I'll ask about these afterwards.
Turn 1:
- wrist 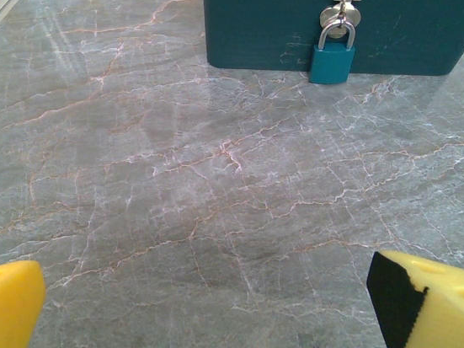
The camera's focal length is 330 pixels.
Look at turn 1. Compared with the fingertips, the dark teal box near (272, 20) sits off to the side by 41 mm right.
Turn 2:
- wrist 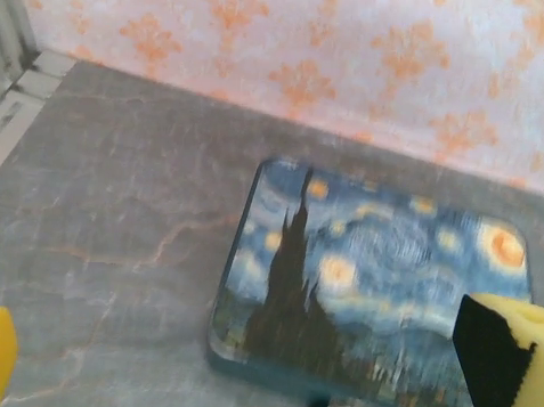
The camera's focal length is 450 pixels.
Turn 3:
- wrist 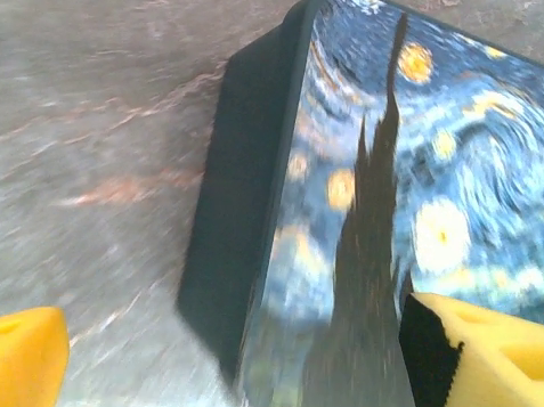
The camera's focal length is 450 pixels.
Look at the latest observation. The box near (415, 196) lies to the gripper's right.
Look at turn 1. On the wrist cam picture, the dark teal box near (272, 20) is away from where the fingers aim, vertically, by 53 mm up.
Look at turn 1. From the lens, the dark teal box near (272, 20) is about 205 mm away.
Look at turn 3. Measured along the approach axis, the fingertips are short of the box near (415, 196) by 49 mm.
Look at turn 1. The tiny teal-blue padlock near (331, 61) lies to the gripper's right.
